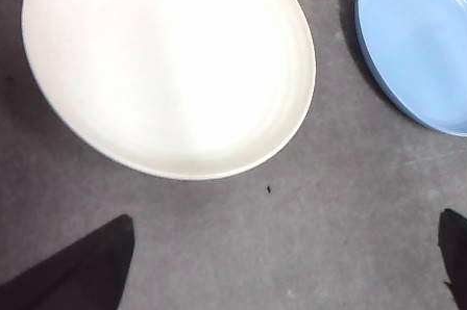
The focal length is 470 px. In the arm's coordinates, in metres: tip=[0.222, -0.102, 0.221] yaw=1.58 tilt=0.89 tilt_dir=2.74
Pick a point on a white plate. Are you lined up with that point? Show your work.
White plate: at (168, 41)
Where the gripper would land if lowered vertically: (144, 290)
Gap right in the picture ~ -0.006 m (measured in the arm's xy plane; from this camera angle, the point appears right of the landing spot)
Gap up in the picture ~ 0.169 m
Picture right, in the arm's axes = (cos(yaw), sin(yaw)) = (cos(1.58), sin(1.58)) = (-0.009, 1.000)
Picture up, in the arm's axes = (-sin(yaw), cos(yaw)) = (-1.000, -0.009)
Move = gap right * picture right + gap up * picture up = -0.006 * (-0.009, 1.000) + 0.169 * (-1.000, -0.009) = (-0.169, -0.008) m
Goal = tip + move = (0.222, -0.102) + (-0.169, -0.008) = (0.053, -0.110) m
Length of the move = sqrt((-0.169)**2 + (-0.008)**2) = 0.169 m
Lined up (within 0.02 m)? 0.169 >= 0.02, so no
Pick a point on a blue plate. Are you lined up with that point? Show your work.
Blue plate: at (434, 41)
Where the gripper would land if lowered vertically: (144, 290)
Gap right in the picture ~ 0.257 m
Gap up in the picture ~ 0.245 m
Picture right, in the arm's axes = (cos(yaw), sin(yaw)) = (cos(1.58), sin(1.58)) = (-0.009, 1.000)
Picture up, in the arm's axes = (-sin(yaw), cos(yaw)) = (-1.000, -0.009)
Move = gap right * picture right + gap up * picture up = 0.257 * (-0.009, 1.000) + 0.245 * (-1.000, -0.009) = (-0.247, 0.255) m
Goal = tip + move = (0.222, -0.102) + (-0.247, 0.255) = (-0.025, 0.153) m
Length of the move = sqrt((-0.247)**2 + 0.255**2) = 0.355 m
Lined up (within 0.02 m)? 0.355 >= 0.02, so no
